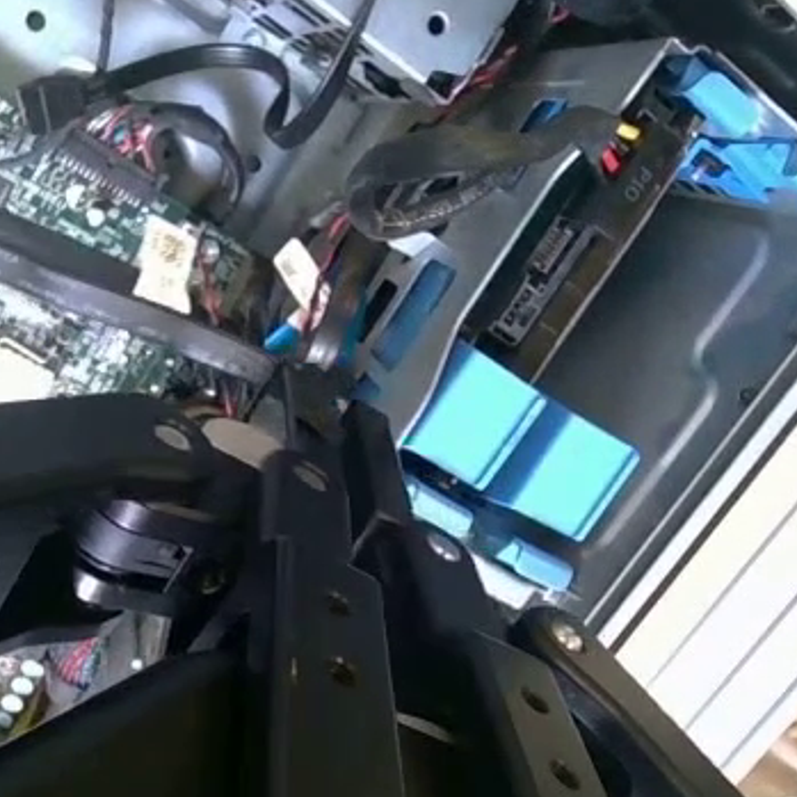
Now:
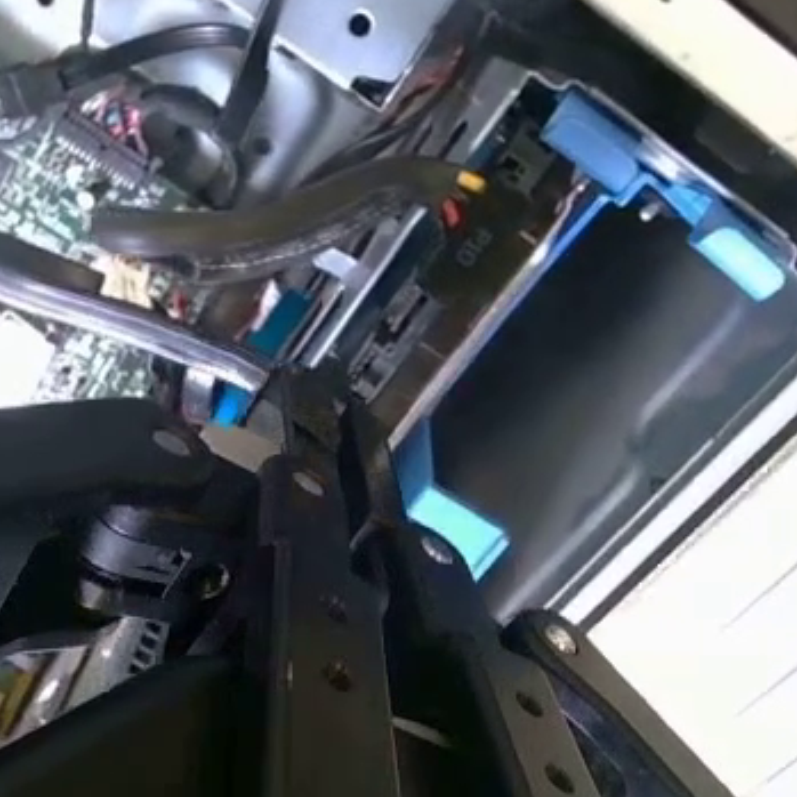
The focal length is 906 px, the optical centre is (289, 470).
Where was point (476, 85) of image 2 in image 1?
[546, 75]
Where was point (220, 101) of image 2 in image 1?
[221, 120]
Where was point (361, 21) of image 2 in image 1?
[438, 22]
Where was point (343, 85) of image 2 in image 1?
[419, 79]
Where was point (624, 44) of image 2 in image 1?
[724, 20]
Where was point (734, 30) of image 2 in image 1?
out of view
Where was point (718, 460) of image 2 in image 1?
out of view
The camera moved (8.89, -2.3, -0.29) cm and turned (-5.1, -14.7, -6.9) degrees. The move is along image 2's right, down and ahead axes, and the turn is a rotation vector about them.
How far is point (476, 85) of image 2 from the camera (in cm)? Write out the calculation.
In image 1: (546, 75)
Lens distortion: small
Without the rotation = (546, 75) rotated by (5.1, 14.7, 6.9) degrees = (906, -28)
Disparity in x = 906 - 476 = 430 px
Pixels from centre = 906 - 289 = 617 px
Depth = (focal length × move right - pixels from centre × move ahead) / disparity = (906 × 8.89 - 617 × (-0.29)) / 430 = (8054.34 - (-178.93)) / 430 = 8233.27 / 430 = 19.1 cm
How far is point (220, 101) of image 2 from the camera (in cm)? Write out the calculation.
In image 1: (221, 120)
Lens distortion: small
Without the rotation = (221, 120) rotated by (5.1, 14.7, 6.9) degrees = (508, 24)
Disparity in x = 508 - 220 = 288 px
Pixels from centre = 508 - 289 = 219 px
Depth = (focal length × move right - pixels from centre × move ahead) / disparity = (906 × 8.89 - 219 × (-0.29)) / 288 = (8054.34 - (-63.51)) / 288 = 8117.85 / 288 = 28.2 cm
